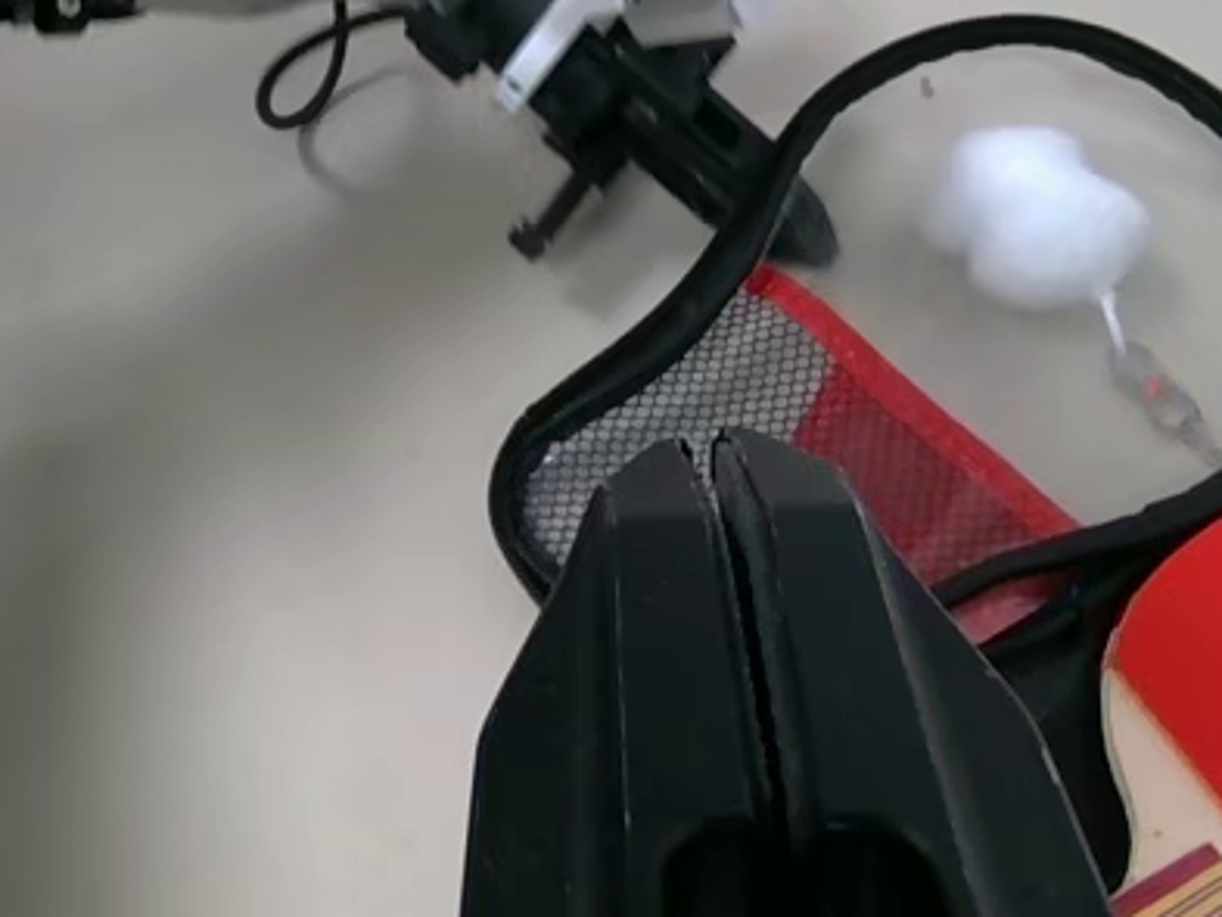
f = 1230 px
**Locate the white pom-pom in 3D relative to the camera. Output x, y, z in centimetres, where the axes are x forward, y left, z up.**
37.2, -14.0, 4.3

